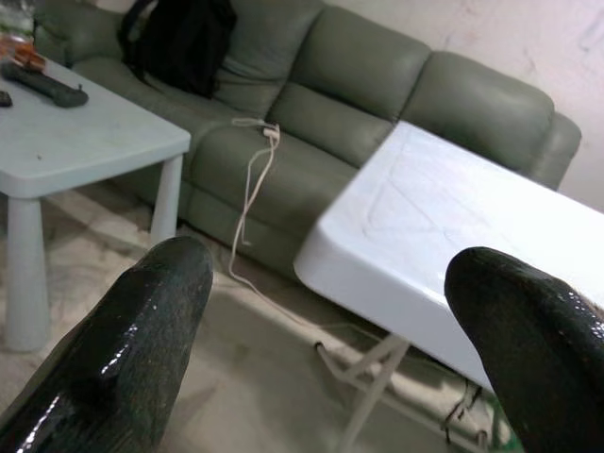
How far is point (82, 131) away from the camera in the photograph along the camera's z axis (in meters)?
0.862

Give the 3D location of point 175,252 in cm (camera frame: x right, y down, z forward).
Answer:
(-2.9, 0.6, 8.5)

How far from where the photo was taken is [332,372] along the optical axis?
3.286ft

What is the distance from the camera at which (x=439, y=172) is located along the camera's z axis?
64.0 cm

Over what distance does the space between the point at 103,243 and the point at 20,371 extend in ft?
1.497

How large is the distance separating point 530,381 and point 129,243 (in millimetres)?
1323

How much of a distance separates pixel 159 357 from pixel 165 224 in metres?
1.133

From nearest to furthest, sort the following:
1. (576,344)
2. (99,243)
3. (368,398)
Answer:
(576,344), (368,398), (99,243)

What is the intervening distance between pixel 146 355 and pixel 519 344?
6.8 centimetres

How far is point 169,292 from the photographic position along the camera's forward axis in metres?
0.071

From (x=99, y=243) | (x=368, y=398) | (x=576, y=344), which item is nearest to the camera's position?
(x=576, y=344)

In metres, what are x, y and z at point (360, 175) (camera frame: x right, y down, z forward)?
(0.067, -0.064, 0.474)

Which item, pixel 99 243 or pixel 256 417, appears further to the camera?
pixel 99 243

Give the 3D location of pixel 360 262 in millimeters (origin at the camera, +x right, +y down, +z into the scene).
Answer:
(42, 28, 293)

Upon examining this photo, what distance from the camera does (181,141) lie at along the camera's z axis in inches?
39.79

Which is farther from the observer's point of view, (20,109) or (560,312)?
(20,109)

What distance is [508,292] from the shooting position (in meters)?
0.078

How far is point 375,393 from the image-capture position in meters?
0.739

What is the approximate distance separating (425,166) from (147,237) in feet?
3.275

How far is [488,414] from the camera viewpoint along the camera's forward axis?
1.165 m

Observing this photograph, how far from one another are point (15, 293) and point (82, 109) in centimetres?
45.8

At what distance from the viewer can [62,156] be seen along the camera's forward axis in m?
0.782
